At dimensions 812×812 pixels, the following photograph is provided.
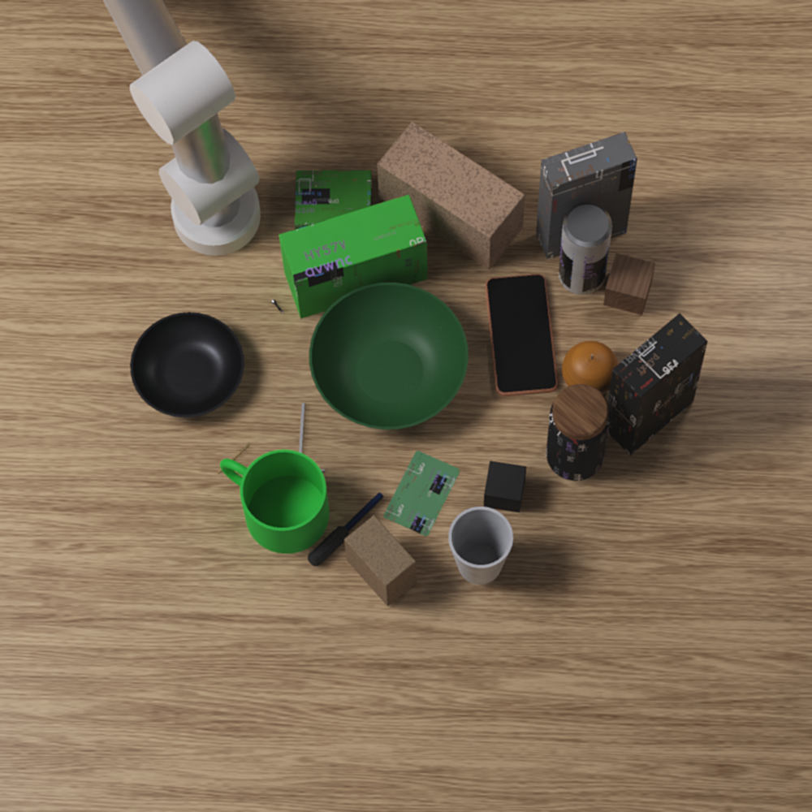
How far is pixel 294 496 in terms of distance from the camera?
2797 millimetres

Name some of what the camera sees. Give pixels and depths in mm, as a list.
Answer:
- can [585,248]: 2767 mm
- box [452,195]: 2837 mm

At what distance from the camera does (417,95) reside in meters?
2.981

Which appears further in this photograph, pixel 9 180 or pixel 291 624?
pixel 9 180

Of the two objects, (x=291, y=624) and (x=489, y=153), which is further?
(x=489, y=153)

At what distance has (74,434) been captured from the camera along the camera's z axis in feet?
9.291

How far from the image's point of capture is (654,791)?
2674mm

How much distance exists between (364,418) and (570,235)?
0.985 feet

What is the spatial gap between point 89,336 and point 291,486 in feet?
0.962

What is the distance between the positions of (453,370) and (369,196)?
0.767 ft

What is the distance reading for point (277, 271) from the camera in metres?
2.901

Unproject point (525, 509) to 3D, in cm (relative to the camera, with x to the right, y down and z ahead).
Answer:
(13.0, 11.3, 279.1)

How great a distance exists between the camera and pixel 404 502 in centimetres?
279.5

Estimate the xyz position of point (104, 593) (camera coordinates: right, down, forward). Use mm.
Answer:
(-325, 203, 2763)

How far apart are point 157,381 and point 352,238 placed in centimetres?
27.2

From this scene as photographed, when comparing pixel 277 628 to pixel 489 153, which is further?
pixel 489 153

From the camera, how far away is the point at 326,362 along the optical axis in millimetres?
2832

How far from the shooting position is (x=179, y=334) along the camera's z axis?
2862mm
